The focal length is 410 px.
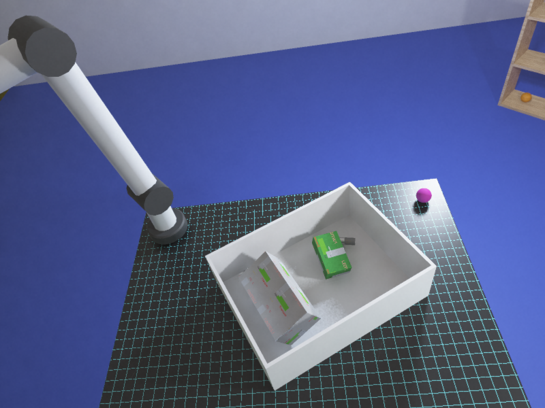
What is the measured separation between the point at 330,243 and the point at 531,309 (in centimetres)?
128.5

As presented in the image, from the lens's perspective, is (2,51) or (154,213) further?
(154,213)

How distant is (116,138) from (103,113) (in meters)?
0.061

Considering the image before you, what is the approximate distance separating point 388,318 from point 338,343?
135 mm

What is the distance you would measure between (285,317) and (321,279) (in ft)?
0.570

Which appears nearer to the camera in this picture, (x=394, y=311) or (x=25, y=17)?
(x=25, y=17)

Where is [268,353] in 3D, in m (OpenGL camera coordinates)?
(-0.010, -0.324, -0.895)

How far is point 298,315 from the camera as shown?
84.6cm

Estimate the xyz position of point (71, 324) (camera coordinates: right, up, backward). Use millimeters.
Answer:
(-984, -593, -2033)

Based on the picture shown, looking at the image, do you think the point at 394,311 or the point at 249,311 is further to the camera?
the point at 249,311

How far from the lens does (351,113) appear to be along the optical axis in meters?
2.842

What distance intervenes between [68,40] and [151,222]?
0.554m

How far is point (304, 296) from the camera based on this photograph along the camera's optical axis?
0.918 metres

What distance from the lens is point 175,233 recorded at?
1.124m

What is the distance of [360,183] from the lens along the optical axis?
94.32 inches

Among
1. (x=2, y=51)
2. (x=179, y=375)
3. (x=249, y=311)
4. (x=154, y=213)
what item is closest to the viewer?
(x=2, y=51)

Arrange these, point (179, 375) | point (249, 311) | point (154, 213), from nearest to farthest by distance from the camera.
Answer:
point (179, 375) < point (249, 311) < point (154, 213)

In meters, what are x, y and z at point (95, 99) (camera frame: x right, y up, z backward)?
(-0.351, 0.207, -0.822)

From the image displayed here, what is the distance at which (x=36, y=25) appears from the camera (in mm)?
695

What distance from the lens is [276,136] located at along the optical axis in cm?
278.7

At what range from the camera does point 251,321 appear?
3.118 feet

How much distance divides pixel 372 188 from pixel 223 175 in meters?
1.550

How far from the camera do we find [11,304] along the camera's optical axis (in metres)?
2.166
